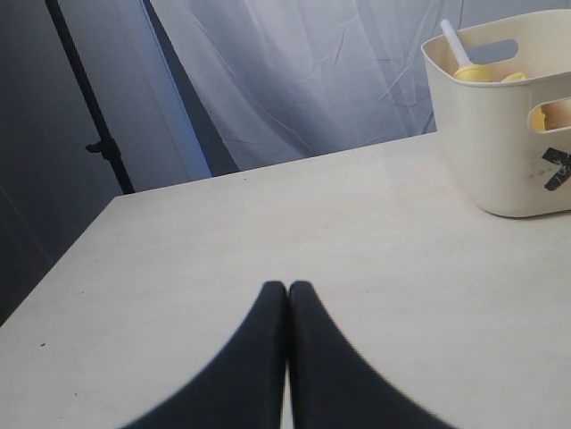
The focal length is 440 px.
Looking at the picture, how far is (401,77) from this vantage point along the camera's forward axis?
0.777 metres

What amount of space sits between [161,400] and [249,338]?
319mm

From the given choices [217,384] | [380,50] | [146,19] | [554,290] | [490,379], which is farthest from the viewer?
[146,19]

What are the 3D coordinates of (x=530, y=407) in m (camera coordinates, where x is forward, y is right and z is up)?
(0.278, 0.155, -0.133)

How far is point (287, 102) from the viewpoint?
0.872 metres

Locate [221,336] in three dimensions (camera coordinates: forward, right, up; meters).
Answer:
(0.403, -0.057, -0.130)

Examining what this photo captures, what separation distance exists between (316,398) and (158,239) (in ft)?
1.817

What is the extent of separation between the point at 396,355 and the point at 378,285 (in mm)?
80

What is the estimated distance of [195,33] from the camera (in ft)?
2.822

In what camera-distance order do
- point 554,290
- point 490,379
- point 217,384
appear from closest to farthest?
1. point 217,384
2. point 490,379
3. point 554,290

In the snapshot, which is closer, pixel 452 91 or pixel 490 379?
pixel 490 379

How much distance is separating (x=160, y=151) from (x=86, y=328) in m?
0.661

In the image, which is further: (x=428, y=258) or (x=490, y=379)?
(x=428, y=258)

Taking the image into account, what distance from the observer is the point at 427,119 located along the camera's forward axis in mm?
813

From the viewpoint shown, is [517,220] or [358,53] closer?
[517,220]

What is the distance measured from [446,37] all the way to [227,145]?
21.82 inches

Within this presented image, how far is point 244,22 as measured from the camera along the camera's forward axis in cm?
79.7

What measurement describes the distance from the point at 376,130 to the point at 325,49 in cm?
18.3

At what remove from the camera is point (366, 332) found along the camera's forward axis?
0.364 meters

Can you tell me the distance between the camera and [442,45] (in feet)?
1.857

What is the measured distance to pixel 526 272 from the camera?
37.5cm

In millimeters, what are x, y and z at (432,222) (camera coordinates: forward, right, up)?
(469, 158, -31)

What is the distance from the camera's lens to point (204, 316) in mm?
432
